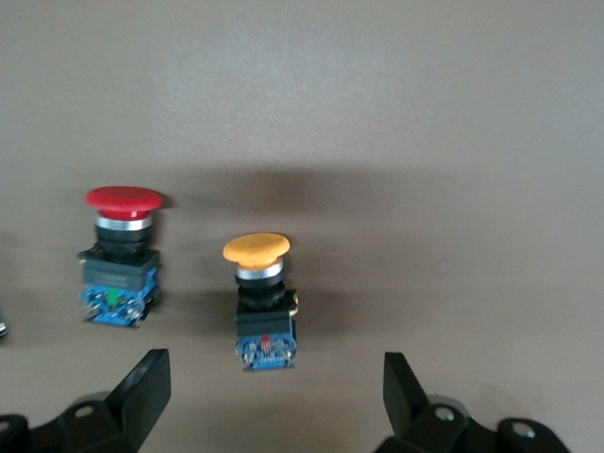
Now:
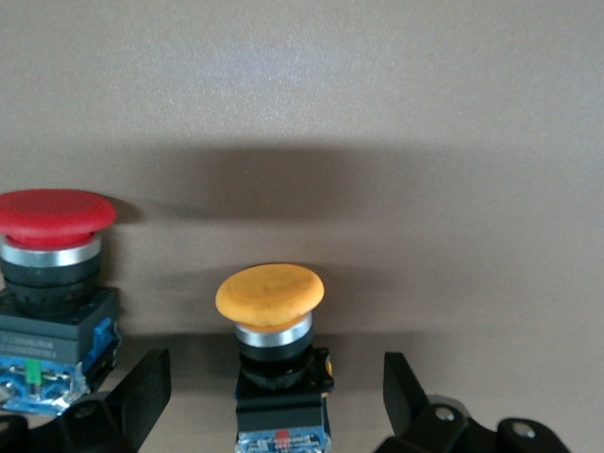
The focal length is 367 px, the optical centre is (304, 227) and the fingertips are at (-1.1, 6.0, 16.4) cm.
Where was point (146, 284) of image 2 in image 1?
[177, 248]
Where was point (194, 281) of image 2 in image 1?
[208, 246]
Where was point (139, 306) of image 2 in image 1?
[171, 262]
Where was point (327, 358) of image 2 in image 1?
[294, 294]
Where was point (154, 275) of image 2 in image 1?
[182, 241]
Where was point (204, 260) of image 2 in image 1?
[215, 231]
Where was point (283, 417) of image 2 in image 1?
[266, 326]
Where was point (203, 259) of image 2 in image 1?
[214, 230]
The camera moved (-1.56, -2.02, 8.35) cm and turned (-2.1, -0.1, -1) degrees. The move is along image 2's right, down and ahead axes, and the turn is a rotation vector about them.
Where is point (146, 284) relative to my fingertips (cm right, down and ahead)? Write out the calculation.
Same point in image 1: (177, 248)
Lens distortion: small
With the camera's turn undone = (177, 248) rotated by (2.1, 0.1, 1) degrees = (178, 232)
Parallax in y = 232 - 284 = -52 px
Pixels from centre = 232 - 227 = 5 px
Depth = (focal length · move down - pixels from centre · move ahead) / parallax = (367 · (-2.02) - 5 · 8.35) / (-52) = (-741.34 - 41.75) / (-52) = -783.09 / (-52) = 15.1 cm
Right of the camera = (x - centre x) · depth / focal length = (146 - 304) · 15.1 / 367 = -6.5 cm
Down from the camera = (y - centre y) · depth / focal length = (284 - 227) · 15.1 / 367 = 2.3 cm
Offset = (right, down, depth) - fingertips = (-6.5, 2.3, 15.1) - (-1.1, 6.0, 16.4) = (-5.4, -3.7, -1.3) cm
Would the fingertips close on that exact spot? no
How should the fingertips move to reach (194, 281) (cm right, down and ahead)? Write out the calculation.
Same point in image 1: (208, 246)
Lens distortion: small
With the camera's turn undone = (208, 246) rotated by (2.1, 0.1, 1) degrees = (209, 231)
Parallax in y = 231 - 281 = -50 px
Pixels from centre = 231 - 227 = 4 px
Depth = (focal length · move down - pixels from centre · move ahead) / parallax = (367 · (-2.02) - 4 · 8.35) / (-50) = (-741.34 - 33.4) / (-50) = -774.74 / (-50) = 15.5 cm
Right of the camera = (x - centre x) · depth / focal length = (194 - 304) · 15.5 / 367 = -4.6 cm
Down from the camera = (y - centre y) · depth / focal length = (281 - 227) · 15.5 / 367 = 2.3 cm
Offset = (right, down, depth) - fingertips = (-4.6, 2.3, 15.5) - (-1.1, 6.0, 16.4) = (-3.5, -3.7, -0.9) cm
Would the fingertips close on that exact spot? no
